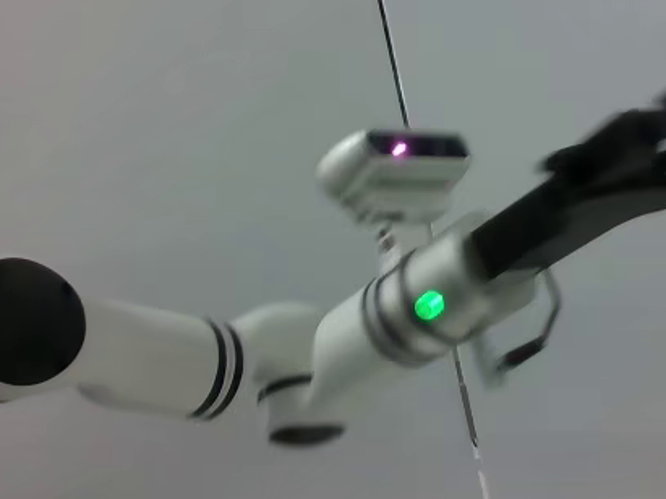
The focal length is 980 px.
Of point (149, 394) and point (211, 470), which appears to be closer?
point (149, 394)

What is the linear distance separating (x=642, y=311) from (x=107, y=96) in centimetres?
44.4

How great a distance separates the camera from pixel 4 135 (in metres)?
0.75

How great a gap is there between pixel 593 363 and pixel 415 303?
0.31 meters

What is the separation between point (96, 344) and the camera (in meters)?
0.46

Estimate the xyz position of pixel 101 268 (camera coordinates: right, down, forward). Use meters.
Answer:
(-0.172, 0.014, 0.751)

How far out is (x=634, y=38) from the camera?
30.27 inches

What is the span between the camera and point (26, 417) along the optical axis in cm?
74.3

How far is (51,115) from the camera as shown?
0.76 m

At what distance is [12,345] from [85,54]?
0.38m

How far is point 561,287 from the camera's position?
0.76 m

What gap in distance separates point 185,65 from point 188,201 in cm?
10.5

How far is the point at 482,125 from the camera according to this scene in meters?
0.76

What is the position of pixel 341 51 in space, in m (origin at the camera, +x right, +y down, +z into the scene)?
(0.006, -0.155, 0.765)

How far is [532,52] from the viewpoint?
2.518 ft

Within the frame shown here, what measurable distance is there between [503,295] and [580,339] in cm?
29.7

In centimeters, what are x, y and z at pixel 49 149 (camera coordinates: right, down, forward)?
(-21.1, -7.5, 75.4)

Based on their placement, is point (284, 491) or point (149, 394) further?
point (284, 491)

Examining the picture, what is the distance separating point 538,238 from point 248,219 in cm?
34.1

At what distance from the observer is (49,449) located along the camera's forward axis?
742 millimetres

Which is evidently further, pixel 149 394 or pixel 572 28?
pixel 572 28
